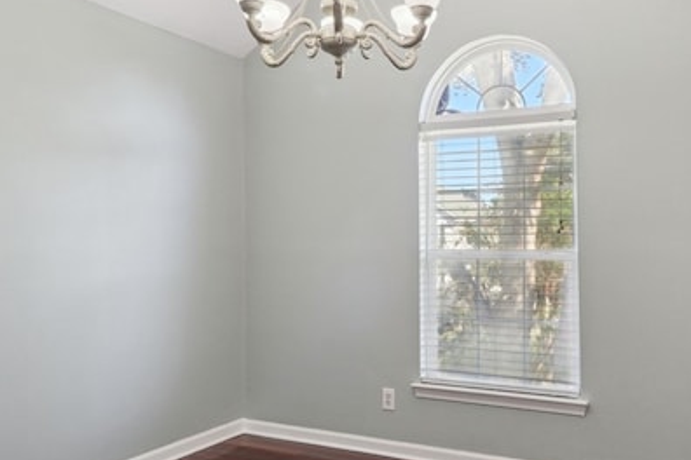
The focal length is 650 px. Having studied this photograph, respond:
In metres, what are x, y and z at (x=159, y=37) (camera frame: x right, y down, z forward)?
(-1.03, -1.08, 3.80)

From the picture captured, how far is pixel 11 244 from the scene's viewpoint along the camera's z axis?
10.0 ft

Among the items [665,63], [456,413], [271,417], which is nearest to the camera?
[665,63]

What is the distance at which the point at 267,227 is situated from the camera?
13.9 feet

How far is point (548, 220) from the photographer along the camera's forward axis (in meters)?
3.34

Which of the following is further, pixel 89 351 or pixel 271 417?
pixel 271 417

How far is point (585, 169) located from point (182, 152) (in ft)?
7.50

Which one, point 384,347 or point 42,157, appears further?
point 384,347

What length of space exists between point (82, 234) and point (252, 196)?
1190 mm

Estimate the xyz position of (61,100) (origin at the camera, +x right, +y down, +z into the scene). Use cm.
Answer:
(-135, -62, 329)

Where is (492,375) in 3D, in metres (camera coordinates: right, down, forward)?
(0.81, 0.80, 3.50)

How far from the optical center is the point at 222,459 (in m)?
3.78

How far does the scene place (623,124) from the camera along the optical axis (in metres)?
3.07

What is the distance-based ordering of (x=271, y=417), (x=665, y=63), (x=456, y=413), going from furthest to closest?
(x=271, y=417) → (x=456, y=413) → (x=665, y=63)

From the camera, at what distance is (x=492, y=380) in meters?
3.48

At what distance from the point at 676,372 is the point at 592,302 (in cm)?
50

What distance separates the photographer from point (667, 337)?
2.95m

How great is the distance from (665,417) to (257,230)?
8.60ft

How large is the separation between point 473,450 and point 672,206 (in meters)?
1.64

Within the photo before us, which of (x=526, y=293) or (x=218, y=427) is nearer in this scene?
(x=526, y=293)

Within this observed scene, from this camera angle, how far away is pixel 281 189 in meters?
4.17

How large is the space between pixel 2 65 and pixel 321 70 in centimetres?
169

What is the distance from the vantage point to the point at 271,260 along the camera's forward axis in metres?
4.20
